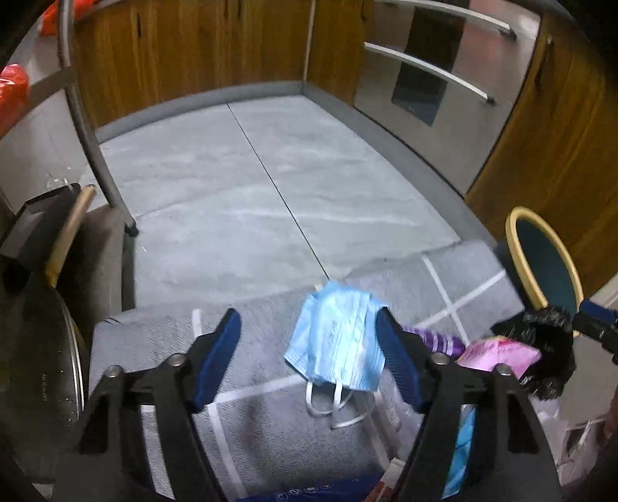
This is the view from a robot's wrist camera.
- Out of the grey rug at 270,416 and the metal rack leg at 129,228, which one is the farther away?
- The metal rack leg
- depth check: the light blue face mask at 335,340 beyond the surface at 325,206? Write 1 for yes and 0 for no.
- 0
- From this vantage point, how far off is the surface at 375,72 in millimeters? Roughly is fine.
- 649 mm
- Checking: how far is the surface at 130,119 from my camera right now in millimeters? Roughly is fine.
- 813 mm
